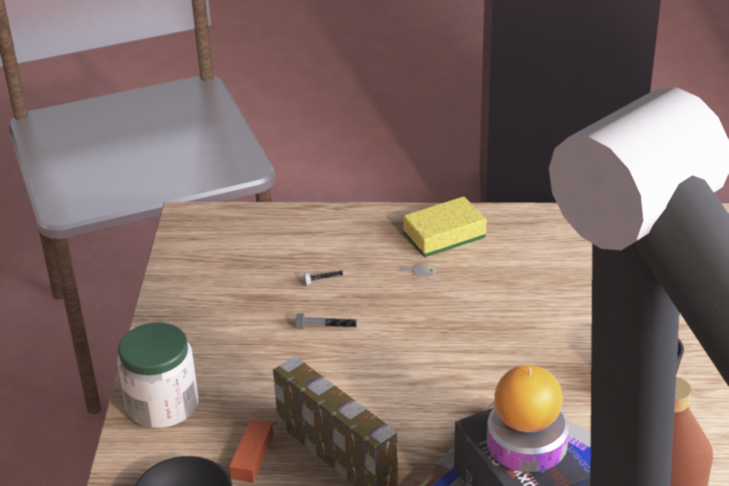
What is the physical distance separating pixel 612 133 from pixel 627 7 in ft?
5.779

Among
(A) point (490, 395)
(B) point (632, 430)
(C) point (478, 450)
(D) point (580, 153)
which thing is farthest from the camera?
(A) point (490, 395)

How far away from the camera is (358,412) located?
1520 millimetres

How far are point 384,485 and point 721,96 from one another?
230.3 centimetres

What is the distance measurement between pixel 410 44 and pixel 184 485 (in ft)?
7.958

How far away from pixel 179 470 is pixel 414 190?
176.2cm

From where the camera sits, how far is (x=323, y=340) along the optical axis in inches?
69.09

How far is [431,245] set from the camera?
6.163 ft

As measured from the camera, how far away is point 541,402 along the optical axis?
1374 mm

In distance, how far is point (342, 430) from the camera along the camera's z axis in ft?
4.976

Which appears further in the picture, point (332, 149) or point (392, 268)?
point (332, 149)

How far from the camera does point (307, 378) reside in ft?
5.140

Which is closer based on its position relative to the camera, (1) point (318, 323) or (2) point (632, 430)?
(2) point (632, 430)

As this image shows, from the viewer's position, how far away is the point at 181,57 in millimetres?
3786

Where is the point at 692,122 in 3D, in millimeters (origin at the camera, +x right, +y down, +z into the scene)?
(220, -81, 911)

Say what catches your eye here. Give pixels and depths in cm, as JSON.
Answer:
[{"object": "block", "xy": [251, 450], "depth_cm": 157.5}, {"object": "bolt", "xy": [320, 276], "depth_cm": 184.1}]

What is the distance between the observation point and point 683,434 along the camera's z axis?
1.229 m

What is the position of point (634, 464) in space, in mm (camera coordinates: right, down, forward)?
(207, 170, 1041)
